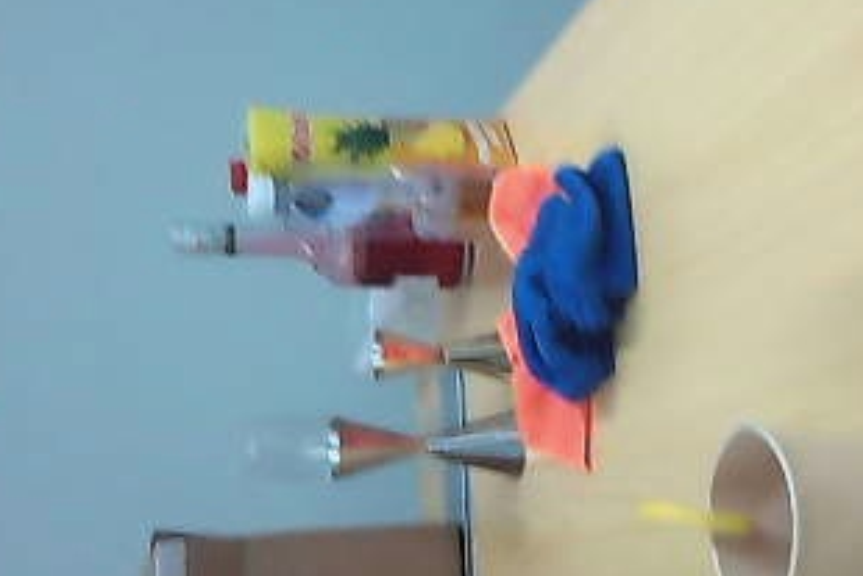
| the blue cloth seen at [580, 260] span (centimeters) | 16.3 |
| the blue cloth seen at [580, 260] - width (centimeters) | 8.6 |
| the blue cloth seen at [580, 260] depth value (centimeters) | 84.3 |
